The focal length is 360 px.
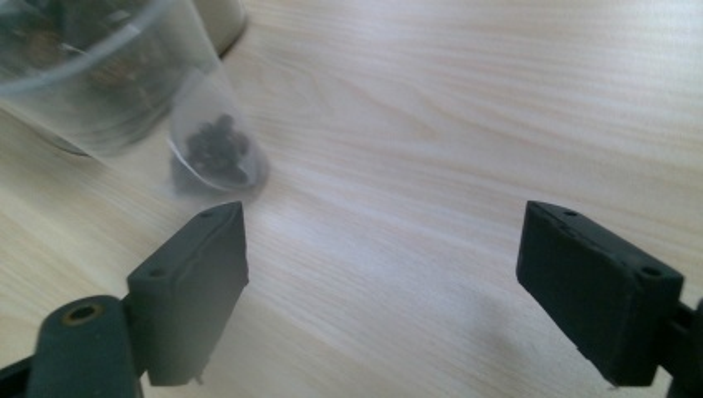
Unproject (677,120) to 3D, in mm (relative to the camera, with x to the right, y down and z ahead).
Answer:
(150, -36, 165)

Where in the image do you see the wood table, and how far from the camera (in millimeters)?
(465, 125), 186 millimeters

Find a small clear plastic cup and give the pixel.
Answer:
(216, 145)

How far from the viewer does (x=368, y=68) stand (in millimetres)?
210

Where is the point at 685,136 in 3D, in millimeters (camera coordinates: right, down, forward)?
(149, -28, 160)

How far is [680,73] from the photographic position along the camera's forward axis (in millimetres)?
176

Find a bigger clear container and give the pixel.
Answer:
[85,75]

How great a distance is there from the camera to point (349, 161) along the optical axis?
0.188 metres

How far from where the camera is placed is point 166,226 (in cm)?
17.3

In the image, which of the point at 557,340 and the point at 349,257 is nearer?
the point at 557,340

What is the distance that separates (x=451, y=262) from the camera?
5.99 inches

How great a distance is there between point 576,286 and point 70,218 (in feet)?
0.737

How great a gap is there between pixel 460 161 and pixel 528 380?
9.6 centimetres

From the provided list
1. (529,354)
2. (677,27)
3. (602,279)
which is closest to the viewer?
(602,279)

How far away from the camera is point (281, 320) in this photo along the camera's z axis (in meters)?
0.151

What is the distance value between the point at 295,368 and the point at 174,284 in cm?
9.3

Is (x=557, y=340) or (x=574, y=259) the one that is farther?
(x=557, y=340)

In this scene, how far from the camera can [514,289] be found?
14.2 centimetres

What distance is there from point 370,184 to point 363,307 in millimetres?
60

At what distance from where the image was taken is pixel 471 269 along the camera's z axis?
0.490ft
